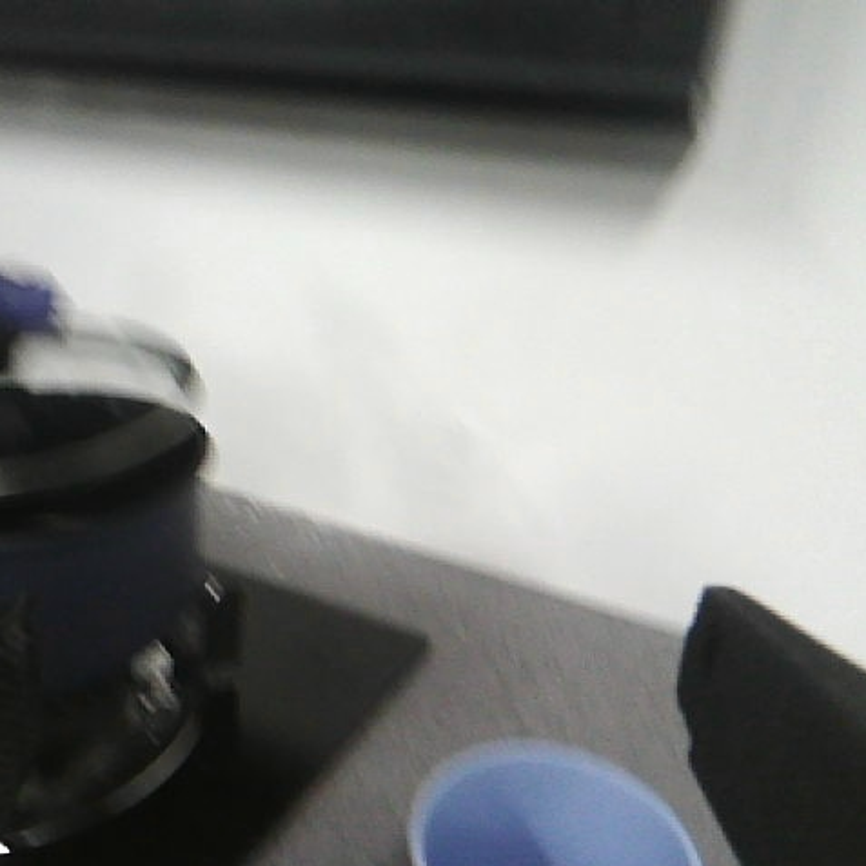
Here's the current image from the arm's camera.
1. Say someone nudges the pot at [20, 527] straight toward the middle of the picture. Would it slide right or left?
Right.
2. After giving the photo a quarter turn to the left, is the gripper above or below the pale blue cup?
Below.
